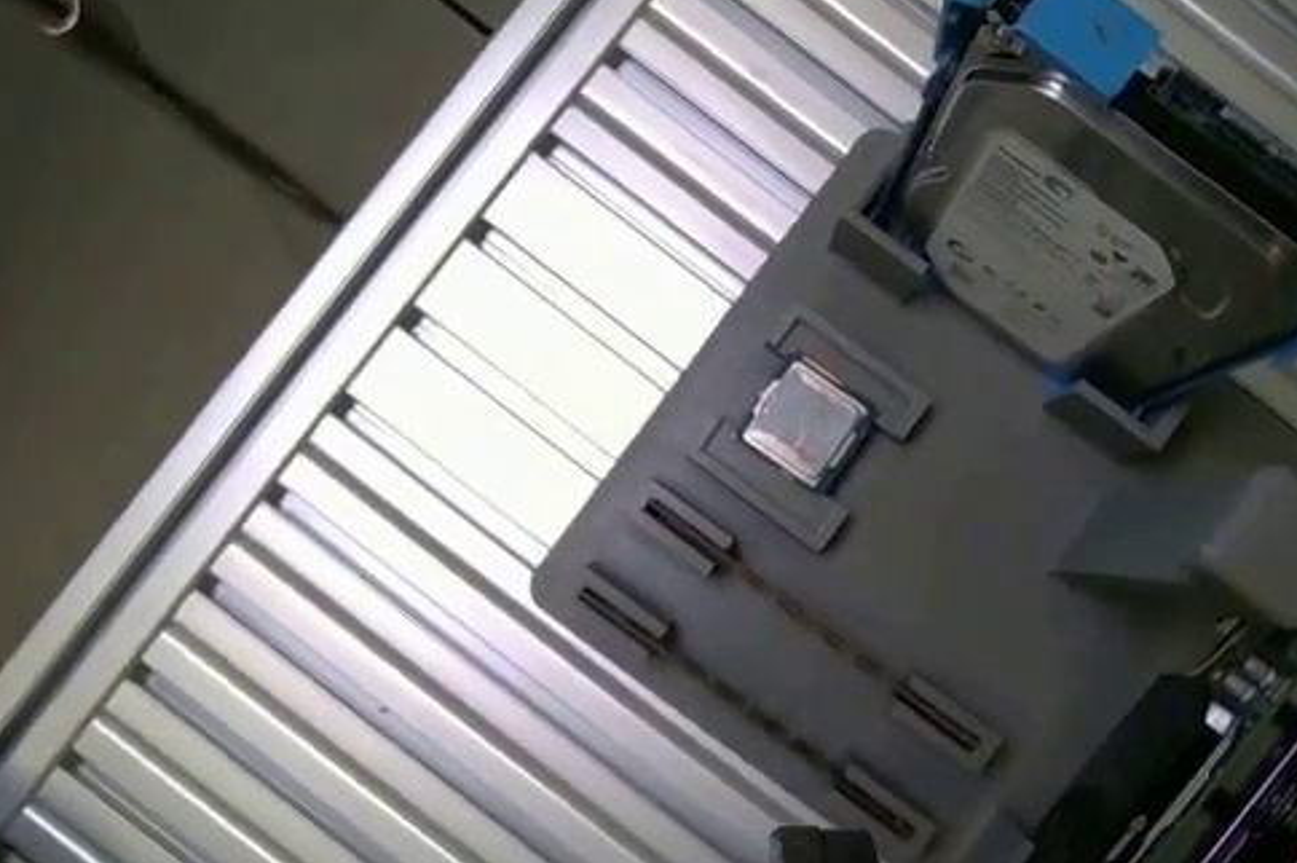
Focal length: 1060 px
[request] Width of the processor chip please.
[reply] 3.6 cm
